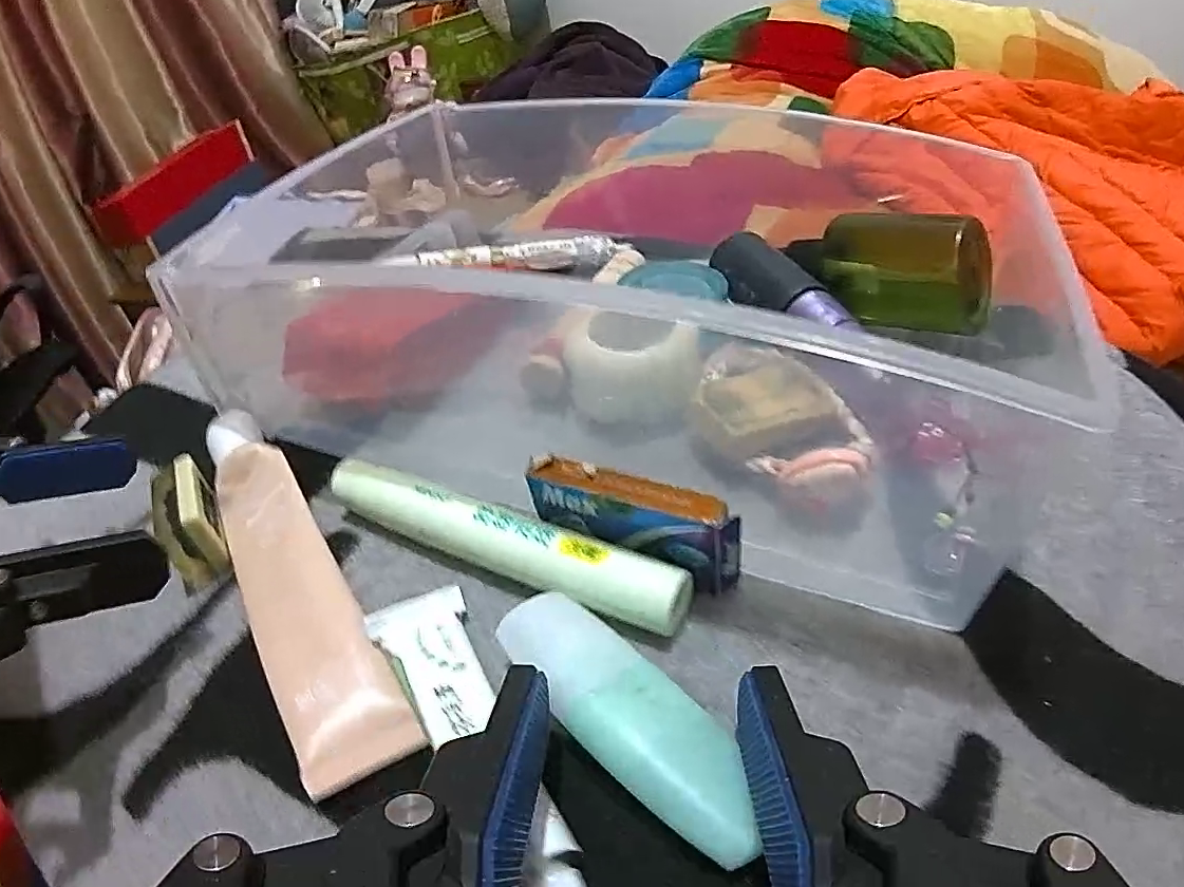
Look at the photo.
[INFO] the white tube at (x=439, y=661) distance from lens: 0.13 m.
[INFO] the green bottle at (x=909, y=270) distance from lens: 0.19 m.
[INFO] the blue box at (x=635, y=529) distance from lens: 0.15 m.
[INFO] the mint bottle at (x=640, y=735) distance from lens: 0.12 m.
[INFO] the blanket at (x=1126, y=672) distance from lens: 0.13 m.
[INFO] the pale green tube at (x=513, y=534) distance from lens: 0.15 m.
